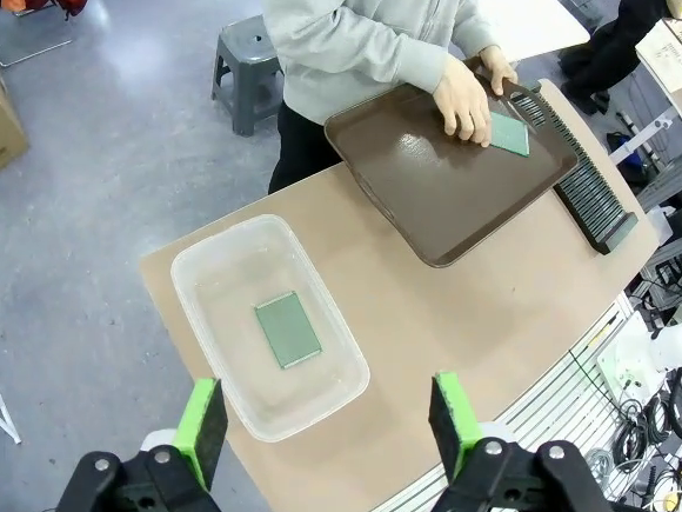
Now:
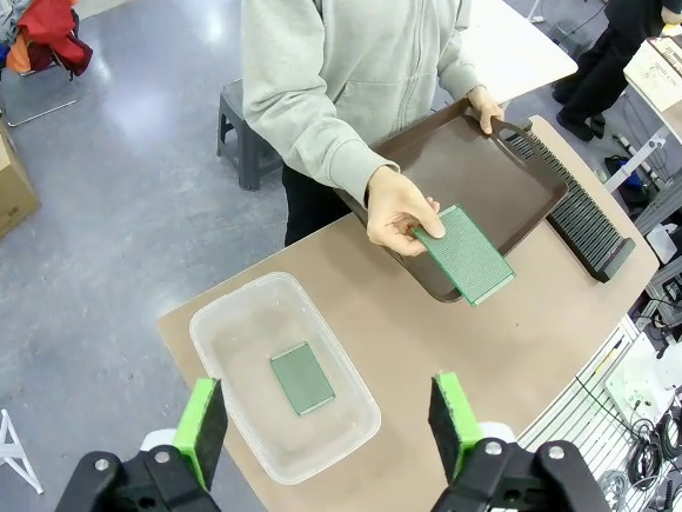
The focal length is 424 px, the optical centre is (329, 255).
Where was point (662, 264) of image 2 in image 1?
[659, 245]
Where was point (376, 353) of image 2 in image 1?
[367, 307]
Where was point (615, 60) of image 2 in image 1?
[625, 37]
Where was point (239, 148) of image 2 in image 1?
[234, 92]
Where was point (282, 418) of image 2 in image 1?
[265, 371]
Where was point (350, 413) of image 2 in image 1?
[337, 369]
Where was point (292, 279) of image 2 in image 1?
[282, 223]
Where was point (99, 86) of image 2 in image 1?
[95, 27]
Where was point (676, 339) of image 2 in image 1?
[665, 323]
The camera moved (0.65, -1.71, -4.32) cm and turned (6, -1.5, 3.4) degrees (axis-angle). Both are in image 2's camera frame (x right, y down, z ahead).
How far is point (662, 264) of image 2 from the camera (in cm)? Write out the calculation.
Same point in image 1: (659, 245)
Lens distortion: too large to triangulate
Depth by eye ≈ 178.7 cm
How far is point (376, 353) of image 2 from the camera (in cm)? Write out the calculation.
Same point in image 1: (367, 307)
Lens distortion: small
Without the rotation = (367, 307) rotated by (-6, 1.5, -3.4) degrees = (383, 350)
Parallax in x = 383 − 376 = 7 px, too small to triangulate
Depth by eye ≈ 79.3 cm
